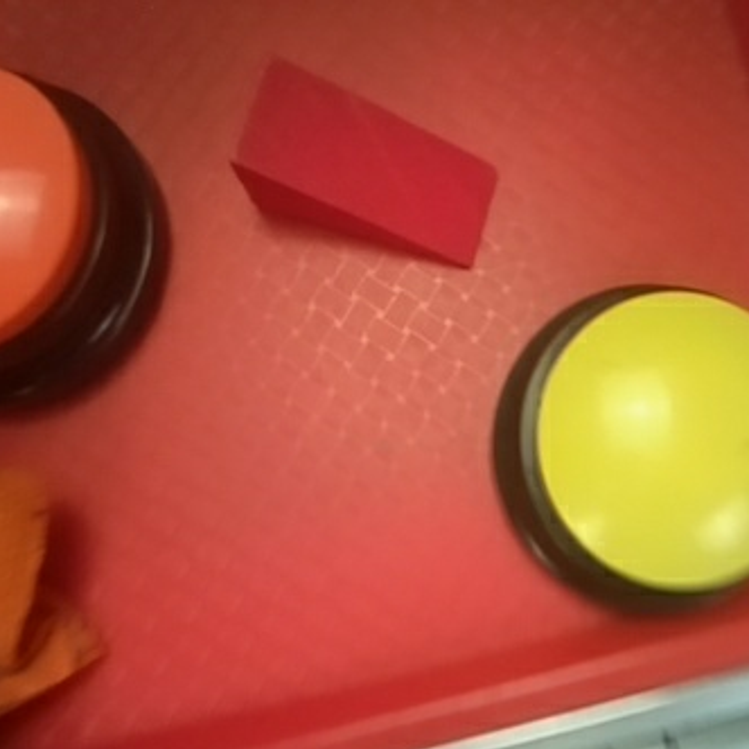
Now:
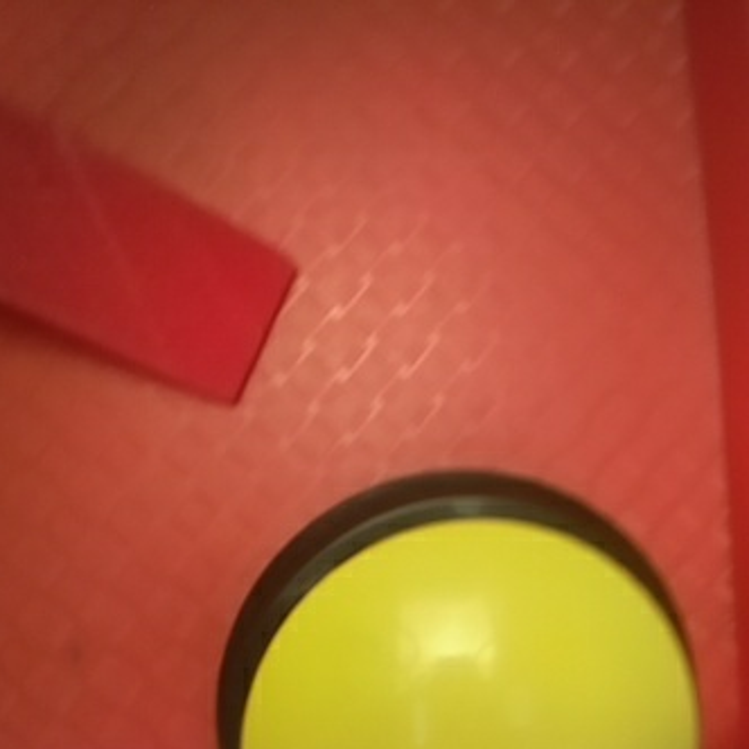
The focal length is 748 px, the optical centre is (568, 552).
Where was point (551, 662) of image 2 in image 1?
[721, 370]
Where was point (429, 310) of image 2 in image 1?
[586, 191]
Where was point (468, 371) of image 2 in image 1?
[617, 228]
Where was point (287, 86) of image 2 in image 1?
[469, 57]
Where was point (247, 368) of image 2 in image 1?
[476, 241]
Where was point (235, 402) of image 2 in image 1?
[470, 266]
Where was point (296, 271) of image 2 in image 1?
[497, 176]
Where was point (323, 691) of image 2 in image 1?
[587, 399]
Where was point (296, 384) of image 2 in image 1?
[507, 250]
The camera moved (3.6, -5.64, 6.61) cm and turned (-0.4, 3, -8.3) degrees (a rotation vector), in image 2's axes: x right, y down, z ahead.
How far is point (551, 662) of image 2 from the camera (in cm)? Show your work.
Same point in image 1: (721, 370)
Lens distortion: small
Corrected for the turn = (721, 370) rotated by (0.4, -3, 8.3) degrees = (706, 387)
Disparity in y = 387 - 662 = -275 px
Pixels from centre = 387 - 552 = -165 px
Depth = (focal length * move down - pixels from centre * move ahead) / disparity = (748 * (-5.64) - (-165) * 6.61) / (-275) = (-4218.72 - (-1090.65)) / (-275) = -3128.07 / (-275) = 11.4 cm
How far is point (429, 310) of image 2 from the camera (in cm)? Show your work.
Same point in image 1: (586, 191)
Lens distortion: small
Corrected for the turn = (586, 191) rotated by (0.4, -3, 8.3) degrees = (599, 189)
Disparity in x = 599 - 429 = 170 px
Pixels from centre = 599 - 568 = 31 px
Depth = (focal length * move right - pixels from centre * move ahead) / disparity = (748 * 3.6 - 31 * 6.61) / 170 = (2692.8 - 204.91) / 170 = 2487.89 / 170 = 14.6 cm
